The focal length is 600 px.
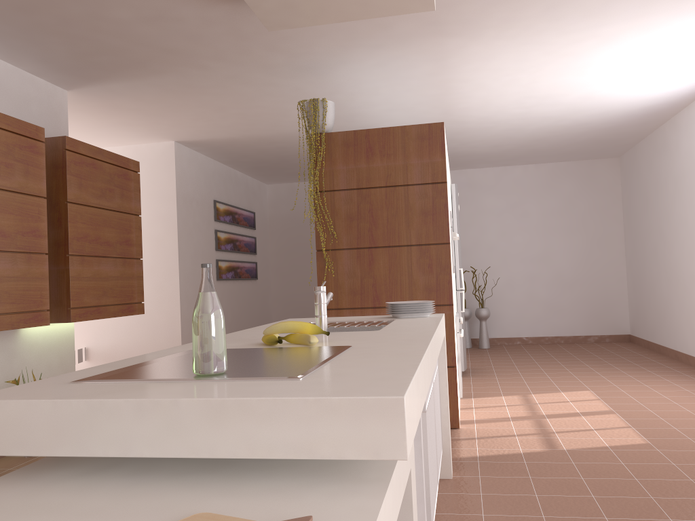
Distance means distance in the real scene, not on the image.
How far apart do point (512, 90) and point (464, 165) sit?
10.7 feet

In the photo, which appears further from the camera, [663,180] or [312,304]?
[312,304]

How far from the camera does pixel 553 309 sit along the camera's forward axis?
27.2ft

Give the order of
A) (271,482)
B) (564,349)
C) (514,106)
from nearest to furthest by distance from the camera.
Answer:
(271,482) < (514,106) < (564,349)

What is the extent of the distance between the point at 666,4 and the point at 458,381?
108 inches

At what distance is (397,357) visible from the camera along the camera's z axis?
1415 mm

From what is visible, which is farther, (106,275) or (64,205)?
(106,275)

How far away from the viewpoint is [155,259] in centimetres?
617

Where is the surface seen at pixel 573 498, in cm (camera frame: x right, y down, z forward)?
(98, 103, 260)

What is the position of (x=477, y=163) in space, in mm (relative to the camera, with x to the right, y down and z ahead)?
(1754, -1315, 8123)

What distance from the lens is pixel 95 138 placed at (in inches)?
233

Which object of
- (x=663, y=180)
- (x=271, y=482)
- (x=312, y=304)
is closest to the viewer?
(x=271, y=482)

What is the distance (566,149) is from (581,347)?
252 centimetres

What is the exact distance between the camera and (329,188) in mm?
4078

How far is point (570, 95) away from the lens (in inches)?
205

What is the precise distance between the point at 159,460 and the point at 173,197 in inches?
207

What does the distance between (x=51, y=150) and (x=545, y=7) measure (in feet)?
10.4

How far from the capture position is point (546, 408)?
14.3 feet

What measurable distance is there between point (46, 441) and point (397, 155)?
322 centimetres

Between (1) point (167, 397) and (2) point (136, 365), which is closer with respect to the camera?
(1) point (167, 397)

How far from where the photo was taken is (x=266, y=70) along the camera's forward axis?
14.0ft

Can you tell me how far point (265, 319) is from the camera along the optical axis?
8.68 metres

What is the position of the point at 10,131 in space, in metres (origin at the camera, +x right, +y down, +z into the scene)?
(-1.90, -0.73, 3.40)
